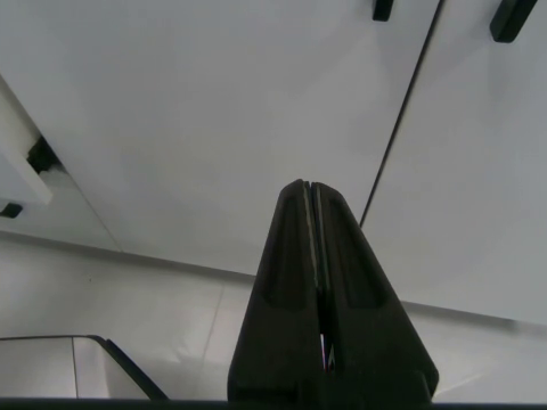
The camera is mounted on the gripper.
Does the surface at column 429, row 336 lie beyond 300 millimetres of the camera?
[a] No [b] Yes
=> b
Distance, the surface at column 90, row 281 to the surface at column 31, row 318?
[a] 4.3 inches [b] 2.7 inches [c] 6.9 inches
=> a
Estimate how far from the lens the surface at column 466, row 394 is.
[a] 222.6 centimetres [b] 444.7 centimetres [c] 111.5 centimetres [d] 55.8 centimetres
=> d
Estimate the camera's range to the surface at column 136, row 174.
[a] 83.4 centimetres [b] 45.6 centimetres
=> b
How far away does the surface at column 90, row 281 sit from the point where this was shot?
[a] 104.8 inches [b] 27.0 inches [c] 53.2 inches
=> b
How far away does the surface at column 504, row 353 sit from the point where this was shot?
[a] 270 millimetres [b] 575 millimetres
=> b
